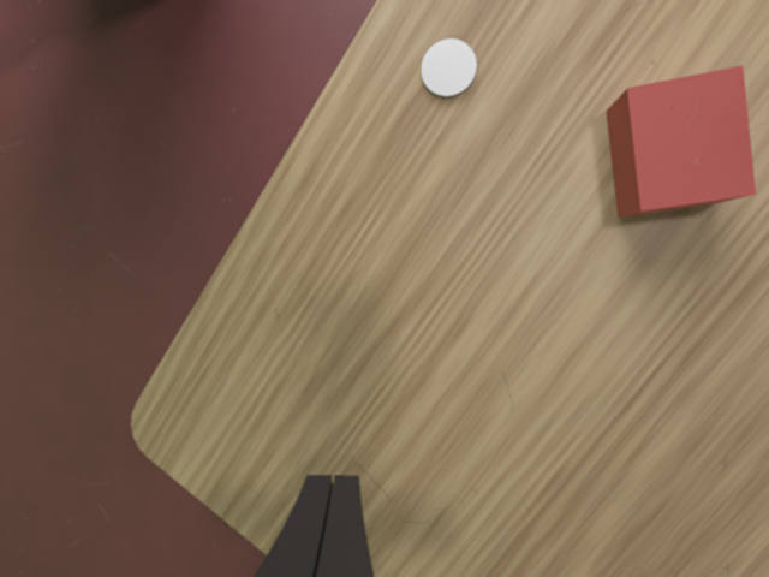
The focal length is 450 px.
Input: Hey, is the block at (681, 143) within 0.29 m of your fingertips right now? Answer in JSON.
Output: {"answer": true}
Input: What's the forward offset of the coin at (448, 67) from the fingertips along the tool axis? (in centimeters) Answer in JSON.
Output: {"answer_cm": 8.8}
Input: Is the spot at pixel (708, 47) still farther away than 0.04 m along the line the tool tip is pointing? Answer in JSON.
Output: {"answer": true}
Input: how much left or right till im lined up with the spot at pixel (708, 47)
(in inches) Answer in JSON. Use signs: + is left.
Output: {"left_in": -4.3}
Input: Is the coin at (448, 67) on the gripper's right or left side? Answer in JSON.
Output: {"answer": "right"}
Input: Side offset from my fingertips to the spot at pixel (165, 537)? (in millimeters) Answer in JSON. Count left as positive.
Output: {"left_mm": 79}
